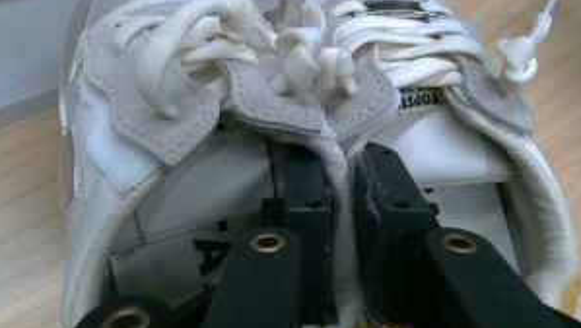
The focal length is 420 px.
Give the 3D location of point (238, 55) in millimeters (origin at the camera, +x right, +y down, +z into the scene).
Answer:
(-12, -24, 94)

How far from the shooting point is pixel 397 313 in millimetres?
78

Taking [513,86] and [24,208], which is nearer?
[513,86]

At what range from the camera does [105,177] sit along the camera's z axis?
0.083m

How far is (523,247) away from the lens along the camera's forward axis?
10.8 centimetres

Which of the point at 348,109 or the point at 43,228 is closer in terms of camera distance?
the point at 348,109

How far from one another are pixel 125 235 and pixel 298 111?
0.149 ft

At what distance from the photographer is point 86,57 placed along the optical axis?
9.5 centimetres

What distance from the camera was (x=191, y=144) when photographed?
8.3cm

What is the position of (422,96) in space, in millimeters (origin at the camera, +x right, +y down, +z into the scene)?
(33, -17, 103)

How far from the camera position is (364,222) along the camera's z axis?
0.084 m

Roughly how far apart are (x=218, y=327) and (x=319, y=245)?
0.027 metres

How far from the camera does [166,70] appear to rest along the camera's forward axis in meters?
0.086

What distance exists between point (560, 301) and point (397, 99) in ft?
0.188

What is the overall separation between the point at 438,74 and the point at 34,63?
0.187m

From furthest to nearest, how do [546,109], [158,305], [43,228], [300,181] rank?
[546,109] → [43,228] → [300,181] → [158,305]

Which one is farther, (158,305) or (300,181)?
(300,181)

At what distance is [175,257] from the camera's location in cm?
9.4

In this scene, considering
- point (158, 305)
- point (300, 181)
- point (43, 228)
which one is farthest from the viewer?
point (43, 228)

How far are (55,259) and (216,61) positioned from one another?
12.5cm

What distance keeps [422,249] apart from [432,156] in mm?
36

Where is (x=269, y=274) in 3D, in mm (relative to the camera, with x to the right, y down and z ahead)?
(-3, 16, 62)

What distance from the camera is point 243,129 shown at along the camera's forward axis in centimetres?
9.7
